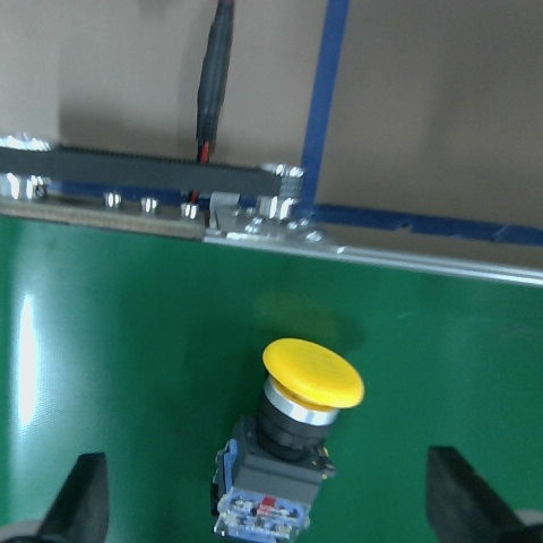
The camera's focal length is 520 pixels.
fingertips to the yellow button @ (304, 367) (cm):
4.4
